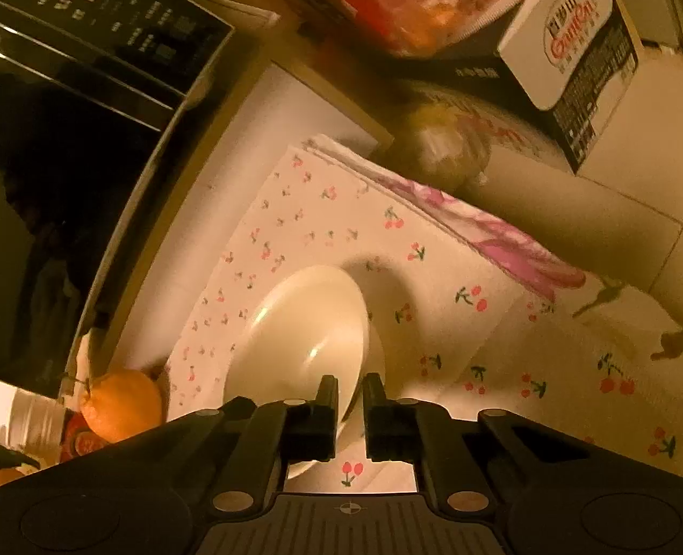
Tell which is farther away: the point at x=620, y=298 or the point at x=429, y=146.
Probably the point at x=429, y=146.

Which one is closer to the lens, the point at x=409, y=366 or the point at x=252, y=236, in this image?
The point at x=409, y=366.

The point at x=620, y=298 is how far from the point at x=423, y=535? (in centimeters)
They're about 14.0 centimetres apart.

How distant is the point at x=429, y=146 from the point at x=252, y=236? (in centimeters)
It's about 31.4 centimetres.

Depth to the point at x=350, y=204, please. (in centimeters)
Close to 27.4 centimetres.

